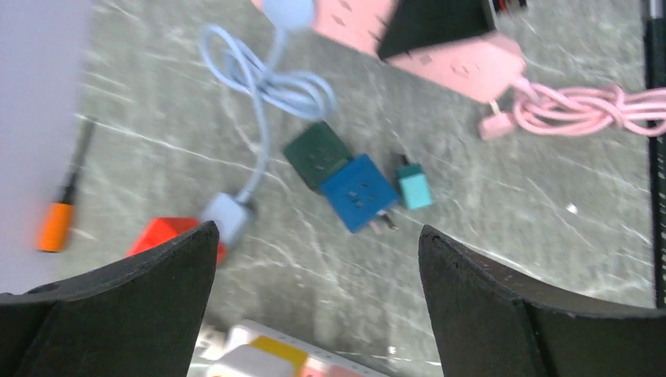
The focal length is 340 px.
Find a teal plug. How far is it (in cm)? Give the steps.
Pixel: (412, 180)
Edge pixels: (399, 184), (425, 177)
Span in pixels = sqrt((425 - 399)**2 + (184 - 177)**2) = 27 px
Physical span ~ 2.8 cm
Distance from the camera = focal length * physical span / span in pixels = 340 * 2.8 / 27 = 35.3 cm
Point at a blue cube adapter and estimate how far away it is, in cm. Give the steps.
Pixel: (359, 192)
Edge pixels: (341, 169), (376, 216)
Span in pixels = sqrt((376 - 341)**2 + (216 - 169)**2) = 59 px
Physical span ~ 5.9 cm
Distance from the camera = focal length * physical span / span in pixels = 340 * 5.9 / 59 = 34.0 cm
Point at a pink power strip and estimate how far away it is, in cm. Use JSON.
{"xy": [475, 66], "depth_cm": 25.0}
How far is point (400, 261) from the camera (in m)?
0.379
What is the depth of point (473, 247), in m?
0.368
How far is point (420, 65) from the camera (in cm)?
25.7
